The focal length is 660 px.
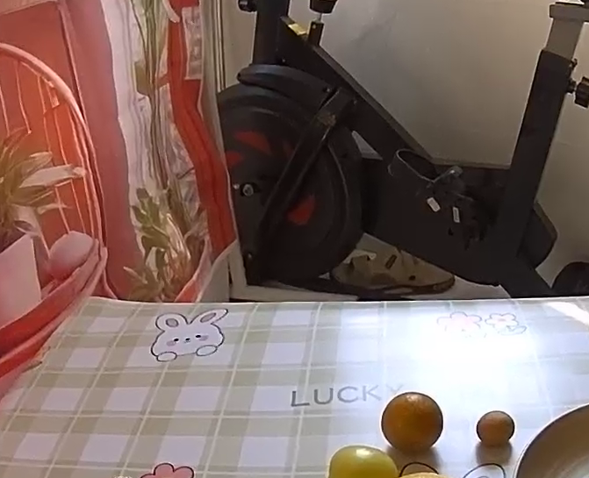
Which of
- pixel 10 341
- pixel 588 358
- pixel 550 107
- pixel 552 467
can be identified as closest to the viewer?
pixel 552 467

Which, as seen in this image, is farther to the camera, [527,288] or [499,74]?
[499,74]

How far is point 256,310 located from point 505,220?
689 mm

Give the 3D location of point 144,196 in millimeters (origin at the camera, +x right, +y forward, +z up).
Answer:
(-252, 1084, 74)

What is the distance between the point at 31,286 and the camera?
0.751 metres

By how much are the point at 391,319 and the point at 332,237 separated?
0.823 meters

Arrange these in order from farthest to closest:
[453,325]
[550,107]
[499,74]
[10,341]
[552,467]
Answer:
[499,74] → [550,107] → [10,341] → [453,325] → [552,467]

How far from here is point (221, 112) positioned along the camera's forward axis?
1.445 metres

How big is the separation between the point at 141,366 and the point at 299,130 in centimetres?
84.9

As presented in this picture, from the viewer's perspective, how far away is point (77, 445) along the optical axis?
0.495 meters

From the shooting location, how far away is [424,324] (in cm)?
59.7

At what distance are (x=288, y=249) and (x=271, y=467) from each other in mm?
1053

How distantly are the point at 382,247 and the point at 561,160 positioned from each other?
18.41 inches

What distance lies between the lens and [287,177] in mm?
1395

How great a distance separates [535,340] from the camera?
0.552 m

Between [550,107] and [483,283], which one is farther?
[483,283]

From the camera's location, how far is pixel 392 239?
1.399m

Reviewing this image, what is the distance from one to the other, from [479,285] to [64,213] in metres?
0.877

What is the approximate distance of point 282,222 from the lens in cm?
147.2

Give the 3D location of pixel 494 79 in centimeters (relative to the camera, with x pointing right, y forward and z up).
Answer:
(44.0, 140.1, 36.9)

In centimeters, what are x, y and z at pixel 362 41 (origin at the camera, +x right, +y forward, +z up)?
(15.6, 152.5, 47.7)

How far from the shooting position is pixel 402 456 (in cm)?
44.7

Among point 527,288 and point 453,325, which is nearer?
point 453,325
